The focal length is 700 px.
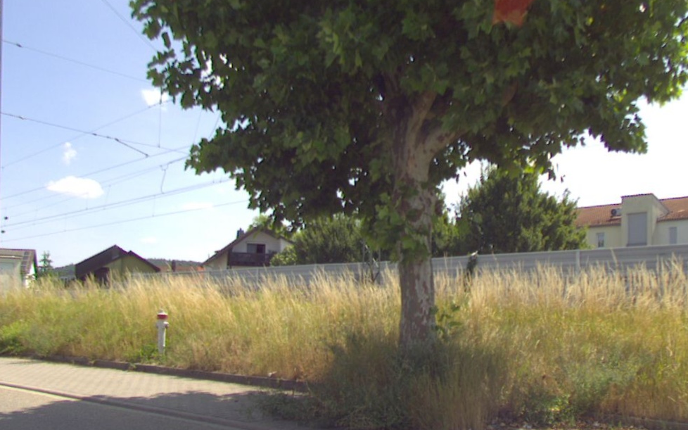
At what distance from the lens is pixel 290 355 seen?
11455mm

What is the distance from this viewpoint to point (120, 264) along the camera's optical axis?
7714 cm

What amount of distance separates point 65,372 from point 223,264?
58840 millimetres

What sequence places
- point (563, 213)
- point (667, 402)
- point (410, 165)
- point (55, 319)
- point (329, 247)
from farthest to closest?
point (329, 247)
point (563, 213)
point (55, 319)
point (410, 165)
point (667, 402)

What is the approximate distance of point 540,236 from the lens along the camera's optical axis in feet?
110

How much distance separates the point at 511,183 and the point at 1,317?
51.5ft

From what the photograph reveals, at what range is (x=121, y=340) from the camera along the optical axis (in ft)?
49.3

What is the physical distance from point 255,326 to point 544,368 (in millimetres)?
7287

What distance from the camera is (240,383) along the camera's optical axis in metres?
11.7

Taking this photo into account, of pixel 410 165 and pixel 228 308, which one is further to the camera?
pixel 228 308

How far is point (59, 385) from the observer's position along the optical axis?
1241 centimetres

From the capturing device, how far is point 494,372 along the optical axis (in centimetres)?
808

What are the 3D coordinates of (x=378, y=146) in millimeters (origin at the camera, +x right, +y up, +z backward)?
(407, 785, -8461)

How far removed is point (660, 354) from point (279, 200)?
17.2ft

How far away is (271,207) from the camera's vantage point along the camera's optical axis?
9.75 m

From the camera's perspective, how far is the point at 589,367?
796 cm

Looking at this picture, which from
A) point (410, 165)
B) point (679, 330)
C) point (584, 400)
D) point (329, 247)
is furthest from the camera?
point (329, 247)

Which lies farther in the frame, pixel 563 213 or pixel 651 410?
pixel 563 213

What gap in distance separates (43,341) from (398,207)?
395 inches

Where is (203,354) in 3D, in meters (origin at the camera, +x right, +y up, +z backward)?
(-2.60, -2.50, -12.83)

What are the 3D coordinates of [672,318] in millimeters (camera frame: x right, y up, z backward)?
(4121, -1252, -8682)

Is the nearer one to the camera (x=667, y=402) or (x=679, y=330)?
(x=667, y=402)

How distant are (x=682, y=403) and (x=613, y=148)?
3089 mm
